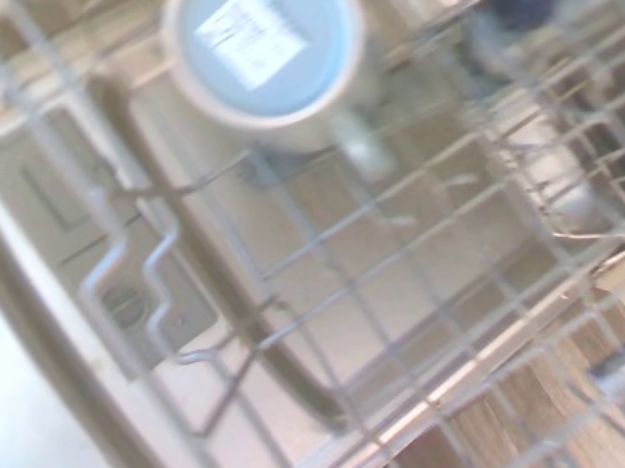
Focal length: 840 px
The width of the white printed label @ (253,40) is 3.3 cm.
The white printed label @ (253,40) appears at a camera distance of 33.0 cm.
